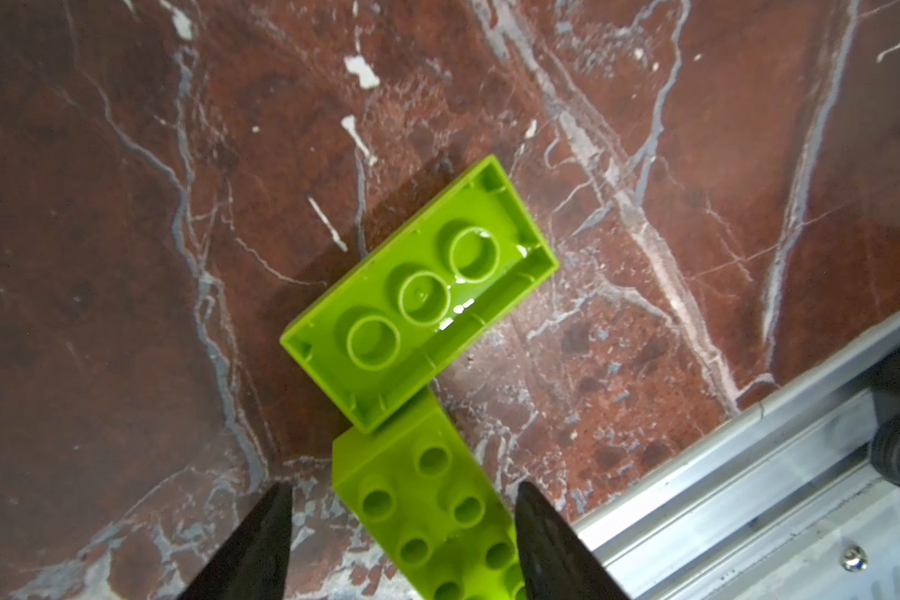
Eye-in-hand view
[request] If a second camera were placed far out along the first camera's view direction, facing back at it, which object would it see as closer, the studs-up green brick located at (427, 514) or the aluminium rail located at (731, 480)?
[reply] The aluminium rail
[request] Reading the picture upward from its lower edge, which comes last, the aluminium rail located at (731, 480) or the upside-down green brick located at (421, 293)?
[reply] The upside-down green brick
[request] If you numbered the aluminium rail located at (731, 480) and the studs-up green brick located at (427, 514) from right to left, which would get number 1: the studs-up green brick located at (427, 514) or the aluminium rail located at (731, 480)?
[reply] The aluminium rail
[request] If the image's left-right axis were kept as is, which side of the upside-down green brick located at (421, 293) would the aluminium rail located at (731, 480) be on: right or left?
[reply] Right
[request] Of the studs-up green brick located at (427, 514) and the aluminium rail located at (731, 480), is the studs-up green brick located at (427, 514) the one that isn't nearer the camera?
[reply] No
